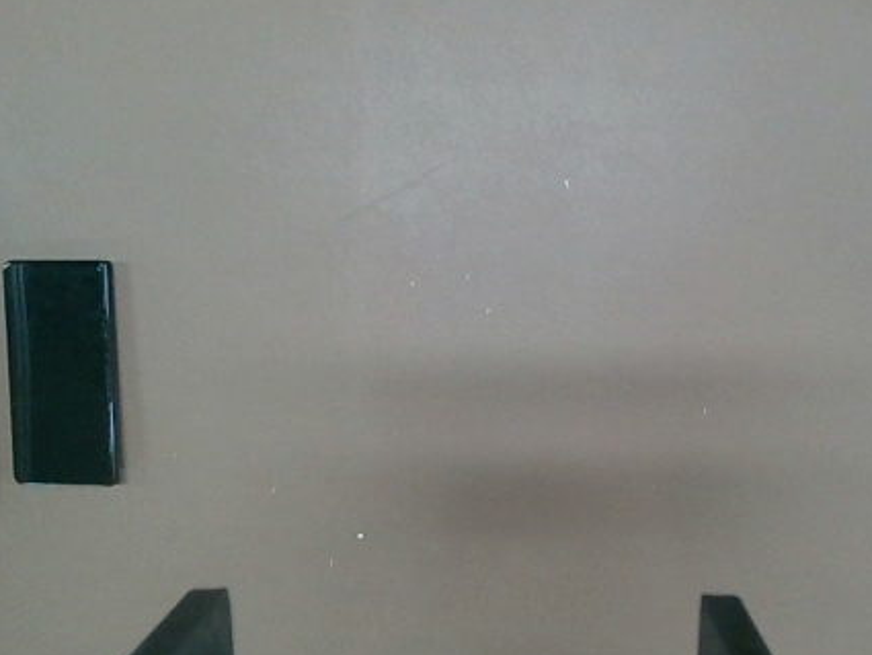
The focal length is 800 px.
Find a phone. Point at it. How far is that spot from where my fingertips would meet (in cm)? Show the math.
Where the fingertips would meet: pixel (474, 612), depth ≈ 16.4 cm
Phone: pixel (58, 300), depth ≈ 53.8 cm
Forward = object depth - fingertip depth = 53.8 - 16.4 = 37.4 cm
Right of the fingertips ≈ -30.9 cm
Down from the fingertips ≈ -7.5 cm
Total distance = √(forward² + right² + down²) = √(37.4² + (-30.9)² + (-7.5)²) = 49.1 cm
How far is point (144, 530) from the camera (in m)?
0.56
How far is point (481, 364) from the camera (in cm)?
54.8
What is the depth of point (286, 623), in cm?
57.1
